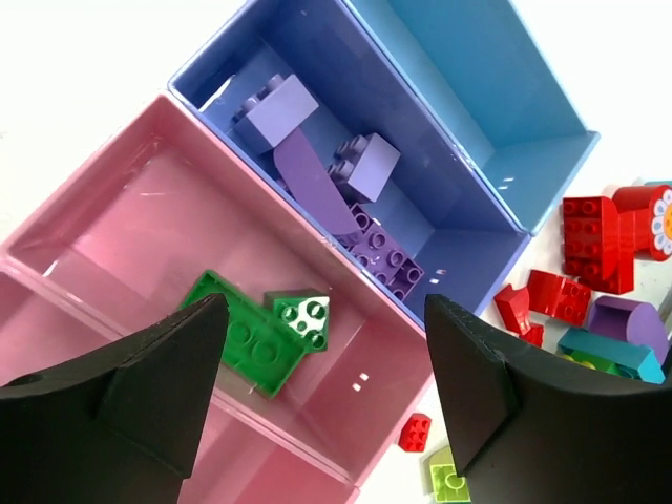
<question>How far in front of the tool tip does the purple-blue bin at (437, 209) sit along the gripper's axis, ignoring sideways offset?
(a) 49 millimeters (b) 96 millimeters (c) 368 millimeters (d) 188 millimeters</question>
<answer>b</answer>
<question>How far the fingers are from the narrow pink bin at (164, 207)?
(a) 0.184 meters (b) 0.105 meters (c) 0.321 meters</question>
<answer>b</answer>
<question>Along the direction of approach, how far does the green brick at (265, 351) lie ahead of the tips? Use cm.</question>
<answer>1.1 centimeters</answer>
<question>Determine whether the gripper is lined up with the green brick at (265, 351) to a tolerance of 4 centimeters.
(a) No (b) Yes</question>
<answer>a</answer>
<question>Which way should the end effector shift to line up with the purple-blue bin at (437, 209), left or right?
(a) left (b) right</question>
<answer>b</answer>
